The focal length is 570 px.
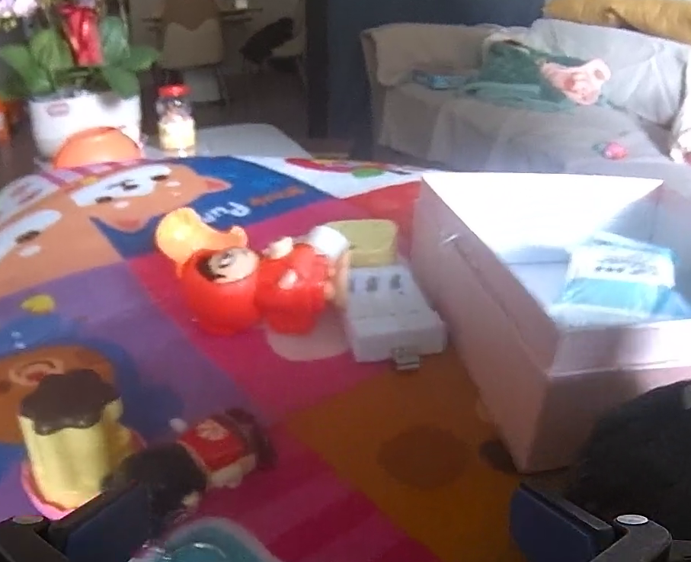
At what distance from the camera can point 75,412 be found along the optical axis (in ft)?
0.593

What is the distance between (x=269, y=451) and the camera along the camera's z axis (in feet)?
0.714

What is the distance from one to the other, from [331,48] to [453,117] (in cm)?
81.5

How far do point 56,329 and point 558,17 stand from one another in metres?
2.178

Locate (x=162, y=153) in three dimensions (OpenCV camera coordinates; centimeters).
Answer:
(-39.6, -28.6, 118.7)

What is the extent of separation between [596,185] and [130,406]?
31.6cm

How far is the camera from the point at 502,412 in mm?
232

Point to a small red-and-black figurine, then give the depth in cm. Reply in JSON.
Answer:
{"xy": [204, 462], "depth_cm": 18.8}

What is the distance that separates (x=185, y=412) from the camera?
24.8cm

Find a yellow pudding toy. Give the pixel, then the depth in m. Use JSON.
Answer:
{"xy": [71, 447], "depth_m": 0.177}

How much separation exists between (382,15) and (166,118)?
1213 millimetres

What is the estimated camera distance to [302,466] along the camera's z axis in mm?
220

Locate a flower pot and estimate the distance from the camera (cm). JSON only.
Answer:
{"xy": [82, 104], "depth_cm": 104.7}

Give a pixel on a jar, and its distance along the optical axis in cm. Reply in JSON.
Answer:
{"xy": [176, 117], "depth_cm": 120.5}

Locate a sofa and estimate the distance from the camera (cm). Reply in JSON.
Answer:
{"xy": [529, 131], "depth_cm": 124.8}

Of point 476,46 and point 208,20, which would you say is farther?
point 208,20

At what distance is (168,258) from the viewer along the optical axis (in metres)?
0.381

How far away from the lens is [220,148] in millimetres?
1192

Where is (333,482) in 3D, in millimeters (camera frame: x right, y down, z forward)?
(-5, 78, 212)

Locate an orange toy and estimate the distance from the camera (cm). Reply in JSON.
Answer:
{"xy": [97, 146], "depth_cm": 80.1}

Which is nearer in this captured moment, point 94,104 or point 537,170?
point 94,104

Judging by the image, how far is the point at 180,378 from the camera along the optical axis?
271 millimetres

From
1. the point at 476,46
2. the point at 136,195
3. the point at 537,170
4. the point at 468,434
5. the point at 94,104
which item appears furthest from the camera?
the point at 476,46
